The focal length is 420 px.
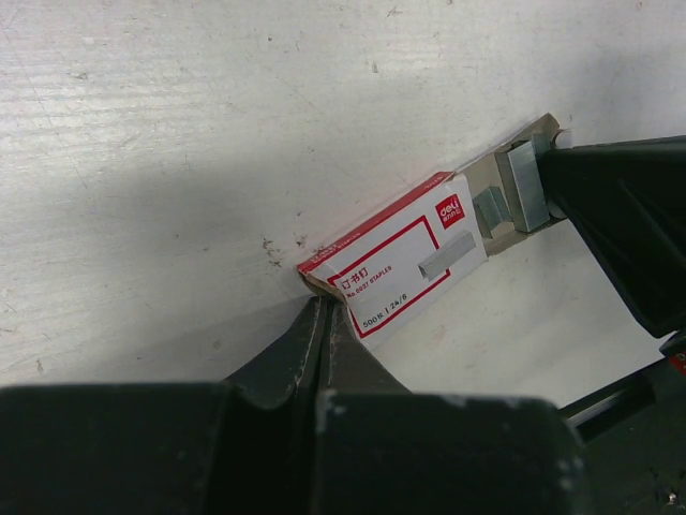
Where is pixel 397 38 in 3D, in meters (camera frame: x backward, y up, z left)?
(-0.145, 0.077, -0.019)

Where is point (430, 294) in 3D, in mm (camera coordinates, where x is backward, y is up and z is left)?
(-157, -12, -33)

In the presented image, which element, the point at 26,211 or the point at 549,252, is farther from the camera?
the point at 549,252

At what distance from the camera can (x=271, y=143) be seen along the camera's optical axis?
0.134 meters

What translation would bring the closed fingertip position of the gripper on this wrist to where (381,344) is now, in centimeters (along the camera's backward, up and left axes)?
(-1.8, -1.6, -2.1)

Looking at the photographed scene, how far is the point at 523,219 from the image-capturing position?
0.174m

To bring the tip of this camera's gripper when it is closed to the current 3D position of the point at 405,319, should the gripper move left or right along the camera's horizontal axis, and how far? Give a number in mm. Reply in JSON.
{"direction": "right", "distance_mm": 29}

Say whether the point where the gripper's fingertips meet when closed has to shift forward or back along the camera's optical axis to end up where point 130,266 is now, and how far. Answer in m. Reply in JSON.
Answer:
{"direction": "back", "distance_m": 0.025}

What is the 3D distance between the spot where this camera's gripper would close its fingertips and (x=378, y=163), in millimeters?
56

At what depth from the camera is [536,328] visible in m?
0.202

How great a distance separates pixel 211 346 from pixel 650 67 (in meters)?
0.234

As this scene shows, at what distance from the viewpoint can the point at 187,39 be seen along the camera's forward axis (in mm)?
119

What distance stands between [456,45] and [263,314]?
0.395 ft

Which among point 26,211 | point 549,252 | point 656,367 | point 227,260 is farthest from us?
point 656,367

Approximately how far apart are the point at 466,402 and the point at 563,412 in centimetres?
23.4

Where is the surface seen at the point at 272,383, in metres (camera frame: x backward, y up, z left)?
(-0.077, -0.022, 0.012)

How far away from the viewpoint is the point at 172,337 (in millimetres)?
134

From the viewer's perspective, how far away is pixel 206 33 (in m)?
0.121

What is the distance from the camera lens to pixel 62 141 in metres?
0.112

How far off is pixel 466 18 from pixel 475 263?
3.58 inches

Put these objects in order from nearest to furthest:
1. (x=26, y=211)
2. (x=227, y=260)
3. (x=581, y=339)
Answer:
(x=26, y=211), (x=227, y=260), (x=581, y=339)

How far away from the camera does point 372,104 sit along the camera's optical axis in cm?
14.6

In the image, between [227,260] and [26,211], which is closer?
[26,211]

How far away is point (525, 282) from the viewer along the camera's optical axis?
193 millimetres

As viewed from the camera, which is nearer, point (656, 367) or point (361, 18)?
point (361, 18)

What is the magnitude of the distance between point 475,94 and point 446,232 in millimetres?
56

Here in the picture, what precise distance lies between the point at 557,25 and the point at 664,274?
4.27 inches
